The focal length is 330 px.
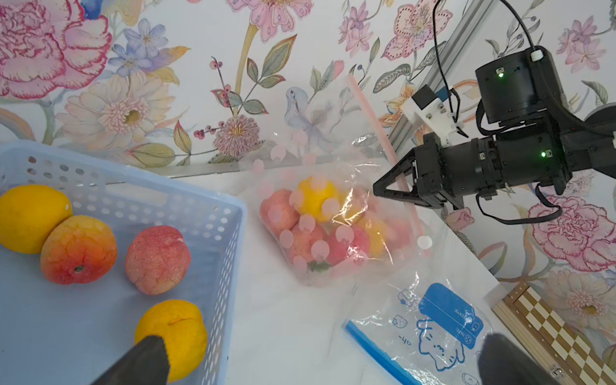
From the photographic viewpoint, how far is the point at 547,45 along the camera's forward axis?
2.017 feet

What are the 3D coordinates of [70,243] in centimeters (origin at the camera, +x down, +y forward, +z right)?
(4.4, 32.8, -22.5)

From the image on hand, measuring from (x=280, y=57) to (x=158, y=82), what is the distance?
0.640ft

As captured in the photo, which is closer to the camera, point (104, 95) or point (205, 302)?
point (205, 302)

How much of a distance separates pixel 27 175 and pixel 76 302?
0.464ft

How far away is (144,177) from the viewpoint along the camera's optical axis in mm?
387

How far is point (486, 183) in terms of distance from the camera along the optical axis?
330 millimetres

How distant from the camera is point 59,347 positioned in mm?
319

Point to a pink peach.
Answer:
(158, 260)

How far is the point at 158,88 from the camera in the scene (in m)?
0.47

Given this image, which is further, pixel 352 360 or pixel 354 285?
pixel 354 285

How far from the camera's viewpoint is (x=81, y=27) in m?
0.37

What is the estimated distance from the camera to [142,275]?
35.5 centimetres

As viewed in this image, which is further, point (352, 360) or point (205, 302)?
point (352, 360)

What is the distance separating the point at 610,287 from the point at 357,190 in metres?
0.50

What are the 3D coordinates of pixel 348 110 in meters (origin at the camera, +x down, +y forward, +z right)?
(-0.178, 0.741, 0.096)

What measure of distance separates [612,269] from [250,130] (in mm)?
714

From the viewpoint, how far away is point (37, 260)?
360 mm
